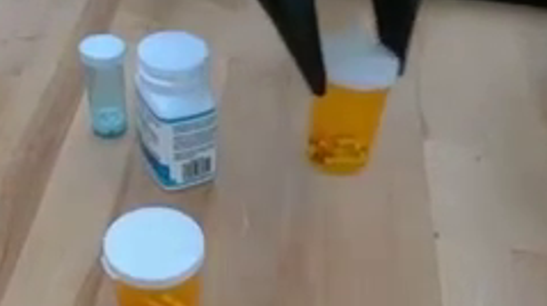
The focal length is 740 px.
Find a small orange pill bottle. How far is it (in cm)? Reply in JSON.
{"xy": [154, 256], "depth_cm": 32.6}
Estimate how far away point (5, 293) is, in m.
0.384
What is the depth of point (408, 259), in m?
0.435
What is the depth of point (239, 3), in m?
0.610
